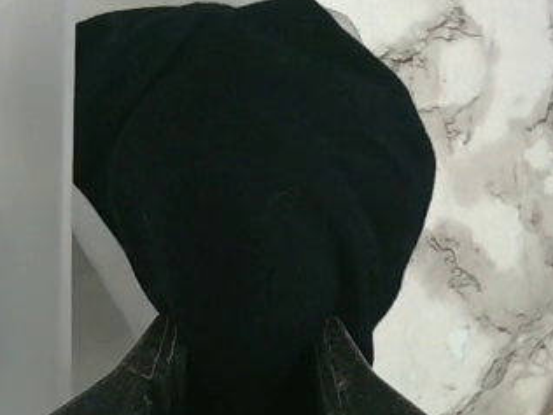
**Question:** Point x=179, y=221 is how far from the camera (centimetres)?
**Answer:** 12.7 centimetres

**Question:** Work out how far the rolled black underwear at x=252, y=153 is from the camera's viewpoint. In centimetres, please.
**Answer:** 13.0 centimetres

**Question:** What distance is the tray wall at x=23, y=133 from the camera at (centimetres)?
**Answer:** 14.4 centimetres

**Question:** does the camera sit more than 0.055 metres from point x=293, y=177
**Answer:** Yes

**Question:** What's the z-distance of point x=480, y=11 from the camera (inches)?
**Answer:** 11.8 inches

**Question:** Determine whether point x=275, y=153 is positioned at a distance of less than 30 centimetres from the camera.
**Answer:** Yes

